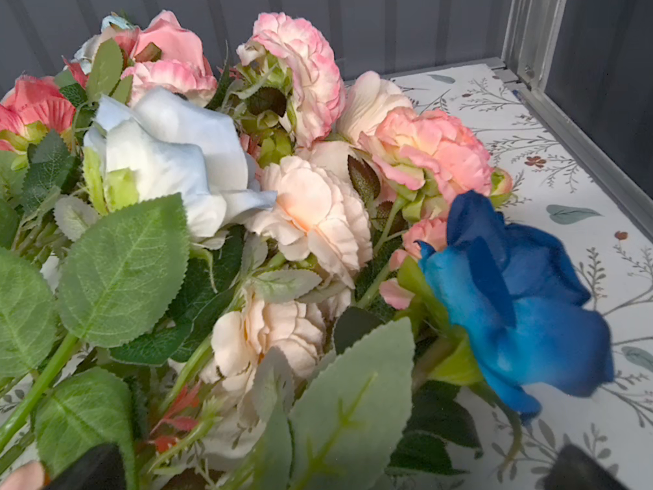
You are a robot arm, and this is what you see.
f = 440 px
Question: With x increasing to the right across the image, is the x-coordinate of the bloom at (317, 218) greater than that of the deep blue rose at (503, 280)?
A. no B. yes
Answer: A.

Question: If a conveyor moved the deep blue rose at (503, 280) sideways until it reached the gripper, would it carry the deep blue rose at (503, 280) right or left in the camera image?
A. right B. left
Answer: B.

